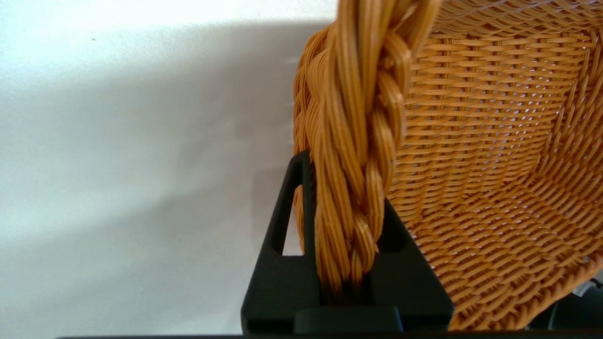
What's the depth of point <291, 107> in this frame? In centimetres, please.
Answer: ~15.9 cm.
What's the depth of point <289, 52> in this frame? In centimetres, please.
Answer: ~14.9 cm.
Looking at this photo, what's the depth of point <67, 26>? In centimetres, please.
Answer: ~10.6 cm.
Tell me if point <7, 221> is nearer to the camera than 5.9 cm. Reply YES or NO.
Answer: NO.
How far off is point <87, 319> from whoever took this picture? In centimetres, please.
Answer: ~13.9 cm.
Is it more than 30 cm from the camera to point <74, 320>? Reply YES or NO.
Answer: NO.
